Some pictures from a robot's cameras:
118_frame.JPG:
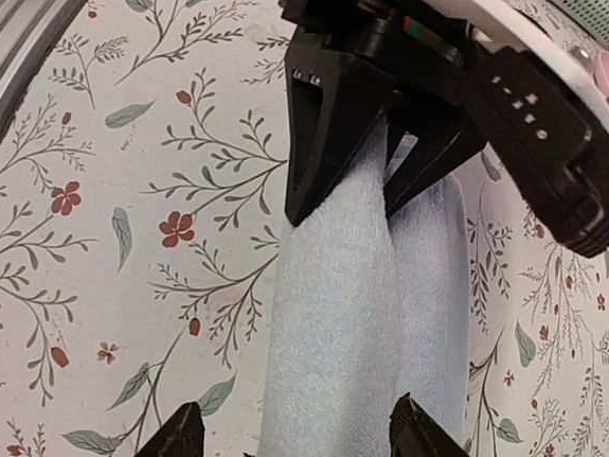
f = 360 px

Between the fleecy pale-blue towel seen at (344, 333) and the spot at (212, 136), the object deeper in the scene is the spot at (212, 136).
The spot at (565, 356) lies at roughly 21.9 centimetres from the camera.
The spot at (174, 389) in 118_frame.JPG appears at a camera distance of 14.9 centimetres.
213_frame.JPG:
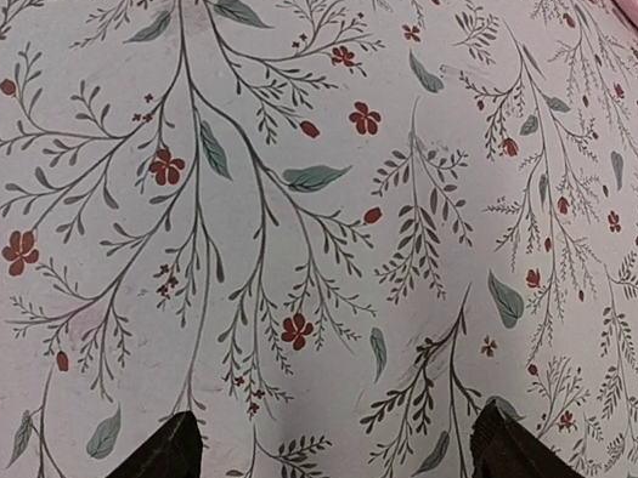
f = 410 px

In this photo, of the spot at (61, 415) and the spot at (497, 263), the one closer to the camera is the spot at (61, 415).
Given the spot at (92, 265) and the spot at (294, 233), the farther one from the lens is the spot at (294, 233).
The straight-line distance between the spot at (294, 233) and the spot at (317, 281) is 2.3 centimetres.
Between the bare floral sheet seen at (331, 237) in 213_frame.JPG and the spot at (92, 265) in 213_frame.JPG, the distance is 10.3 centimetres.
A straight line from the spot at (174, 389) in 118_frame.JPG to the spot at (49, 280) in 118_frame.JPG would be 8.1 centimetres long.
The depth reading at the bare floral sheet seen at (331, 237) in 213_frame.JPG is 18.1 centimetres.
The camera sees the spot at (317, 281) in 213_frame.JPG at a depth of 17.7 centimetres.
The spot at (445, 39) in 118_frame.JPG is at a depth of 10.8 centimetres.
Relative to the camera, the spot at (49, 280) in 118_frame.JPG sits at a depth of 14.5 centimetres.
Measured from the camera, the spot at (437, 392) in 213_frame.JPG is 18.6 centimetres away.
